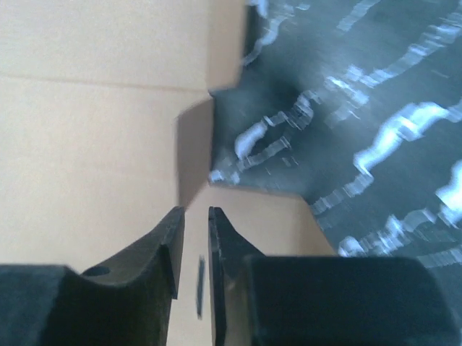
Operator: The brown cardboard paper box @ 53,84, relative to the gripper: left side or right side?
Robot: left
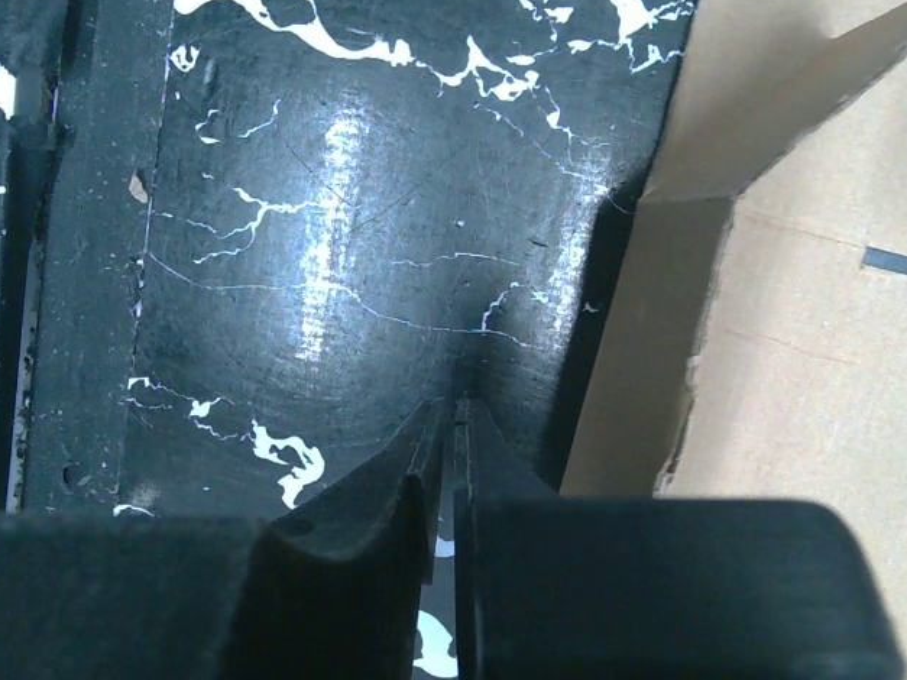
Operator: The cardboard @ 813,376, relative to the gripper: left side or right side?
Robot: right
